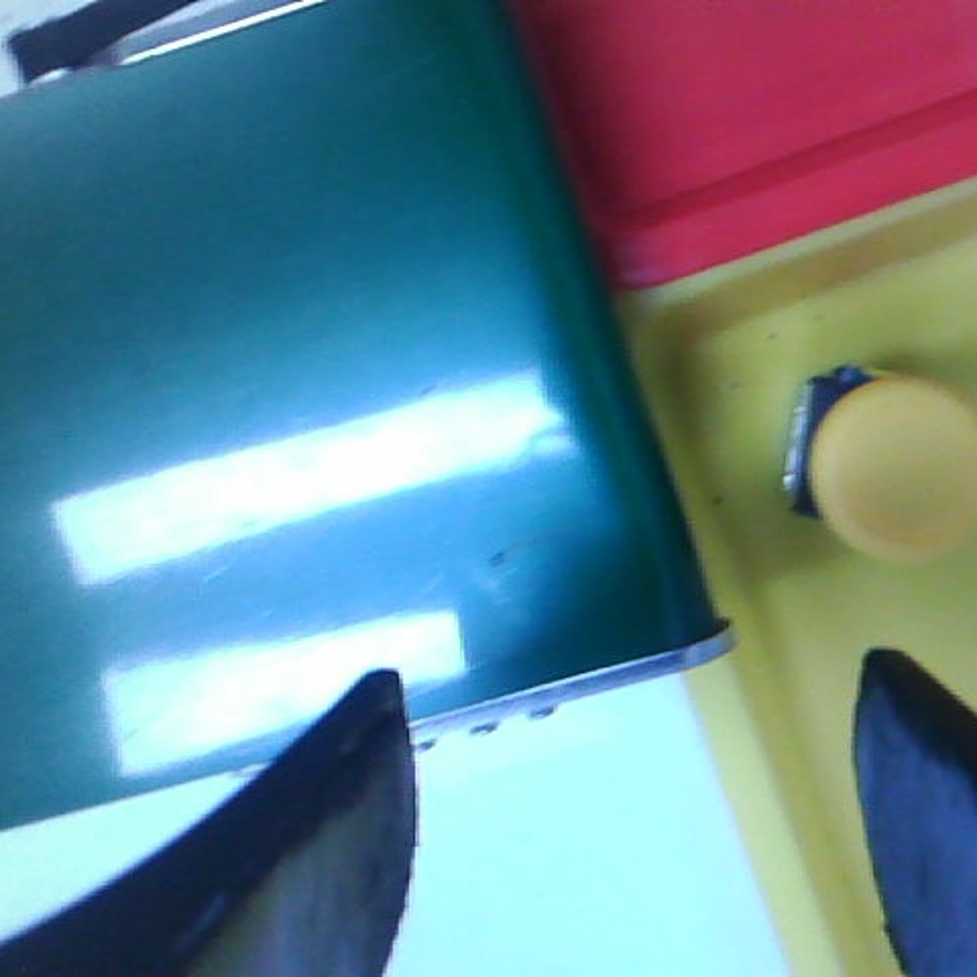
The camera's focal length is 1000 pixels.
Prompt: Suppose the arm on whichever side of the frame is closer handles the yellow button at (x=904, y=456). Is that the right-side arm?
Response: Yes.

Prompt: In the camera's view, shifting the gripper which way, left or right, would widen the sideways gap to the yellow button at (x=904, y=456)?
Response: Left.

